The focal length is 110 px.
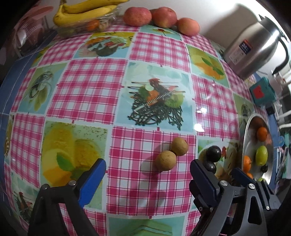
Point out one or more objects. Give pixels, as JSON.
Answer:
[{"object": "steel bowl", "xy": [246, 132]}]

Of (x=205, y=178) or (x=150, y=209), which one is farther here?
(x=150, y=209)

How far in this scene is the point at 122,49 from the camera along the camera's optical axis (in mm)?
177

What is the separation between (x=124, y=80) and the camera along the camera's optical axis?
0.533ft

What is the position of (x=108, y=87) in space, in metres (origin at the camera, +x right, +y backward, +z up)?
(-0.060, -0.155, 0.061)

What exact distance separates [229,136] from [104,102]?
0.743 ft

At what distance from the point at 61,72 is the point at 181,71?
23.2 centimetres

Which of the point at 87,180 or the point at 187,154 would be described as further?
the point at 187,154

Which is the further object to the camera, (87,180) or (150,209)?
(150,209)

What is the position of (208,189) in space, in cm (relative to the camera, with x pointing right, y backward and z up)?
(4.8, -6.8, -4.8)

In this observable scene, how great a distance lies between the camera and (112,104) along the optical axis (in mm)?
150

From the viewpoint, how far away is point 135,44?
186mm

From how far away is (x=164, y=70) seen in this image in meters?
0.180

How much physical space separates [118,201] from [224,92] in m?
0.288

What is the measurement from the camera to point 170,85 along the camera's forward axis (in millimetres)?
175

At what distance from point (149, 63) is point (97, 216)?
10.28 inches

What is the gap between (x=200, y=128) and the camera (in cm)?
16.5

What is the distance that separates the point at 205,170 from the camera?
0.273 feet
